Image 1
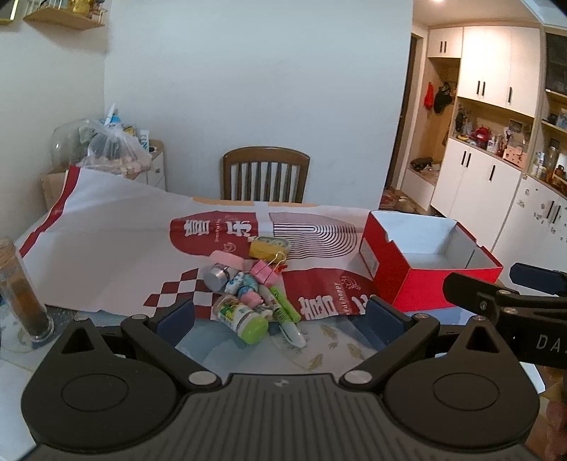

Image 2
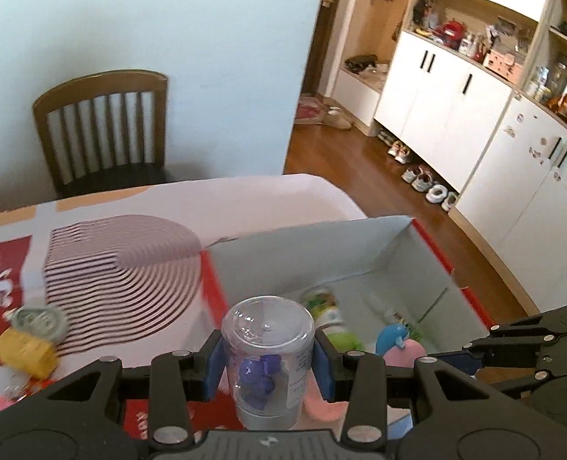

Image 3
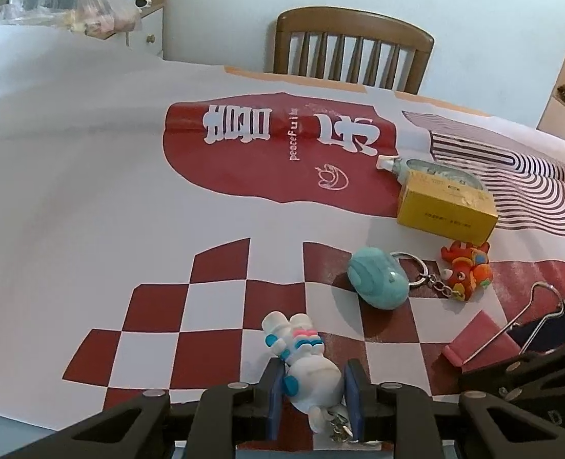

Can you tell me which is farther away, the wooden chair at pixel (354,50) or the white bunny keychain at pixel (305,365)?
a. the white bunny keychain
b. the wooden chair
b. the wooden chair
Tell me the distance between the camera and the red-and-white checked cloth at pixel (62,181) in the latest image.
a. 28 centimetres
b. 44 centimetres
a. 28 centimetres
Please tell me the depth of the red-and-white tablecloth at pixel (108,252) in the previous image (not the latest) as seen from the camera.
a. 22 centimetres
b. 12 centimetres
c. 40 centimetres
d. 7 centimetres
c. 40 centimetres
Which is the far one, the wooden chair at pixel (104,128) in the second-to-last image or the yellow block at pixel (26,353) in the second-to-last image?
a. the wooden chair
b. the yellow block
a. the wooden chair
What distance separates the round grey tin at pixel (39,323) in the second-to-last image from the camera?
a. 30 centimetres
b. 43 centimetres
a. 30 centimetres
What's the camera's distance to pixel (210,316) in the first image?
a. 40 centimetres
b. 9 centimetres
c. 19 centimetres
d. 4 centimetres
a. 40 centimetres
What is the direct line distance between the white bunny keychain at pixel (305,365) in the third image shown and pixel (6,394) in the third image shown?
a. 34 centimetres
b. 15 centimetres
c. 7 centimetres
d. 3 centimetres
b. 15 centimetres
